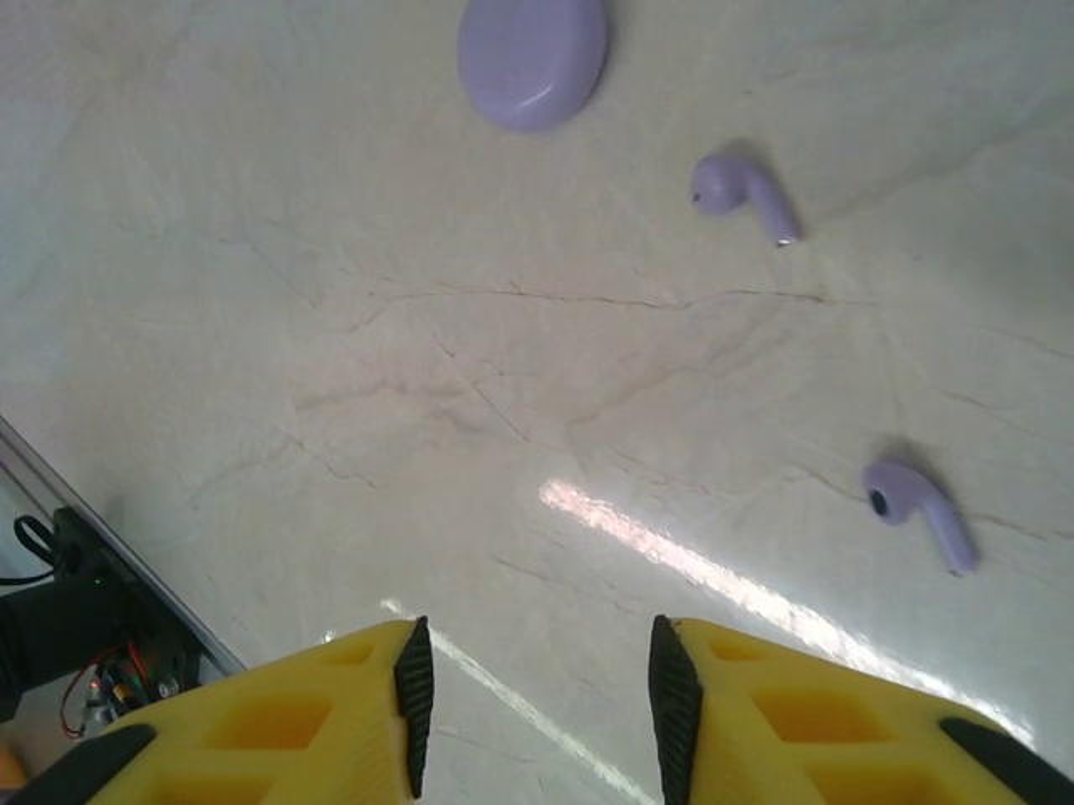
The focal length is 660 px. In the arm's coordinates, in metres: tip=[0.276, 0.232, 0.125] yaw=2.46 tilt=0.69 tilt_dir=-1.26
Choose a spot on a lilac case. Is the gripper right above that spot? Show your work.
Lilac case: at (534, 61)
Going straight down, the gripper lands at: (766, 494)
Gap right in the image ≈ -0.065 m
Gap up in the image ≈ 0.126 m
Image right, in the arm's axes = (cos(yaw), sin(yaw)) = (cos(2.46), sin(2.46)) = (-0.777, 0.630)
Image up, in the arm's axes = (-sin(yaw), cos(yaw)) = (-0.630, -0.777)
Move = gap right × image right + gap up × image up = -0.065 × (-0.777, 0.630) + 0.126 × (-0.630, -0.777) = (-0.029, -0.139) m
New position = tip + move = (0.276, 0.232) + (-0.029, -0.139) = (0.247, 0.093) m
Distance to move = √((-0.029)² + (-0.139)²) = 0.142 m
Lined up (within 0.02 m)? 0.142 ≥ 0.02, so no
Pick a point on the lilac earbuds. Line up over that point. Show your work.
Lilac earbuds: at (745, 195)
Going straight down, the gripper lands at: (766, 494)
Gap right in the image ≈ -0.006 m
Gap up in the image ≈ 0.082 m
Image right, in the arm's axes = (cos(yaw), sin(yaw)) = (cos(2.46), sin(2.46)) = (-0.777, 0.630)
Image up, in the arm's axes = (-sin(yaw), cos(yaw)) = (-0.630, -0.777)
Move = gap right × image right + gap up × image up = -0.006 × (-0.777, 0.630) + 0.082 × (-0.630, -0.777) = (-0.047, -0.067) m
New position = tip + move = (0.276, 0.232) + (-0.047, -0.067) = (0.229, 0.165) m
Distance to move = √((-0.047)² + (-0.067)²) = 0.082 m
Lined up before moving (within 0.02 m)? 0.082 ≥ 0.02, so no
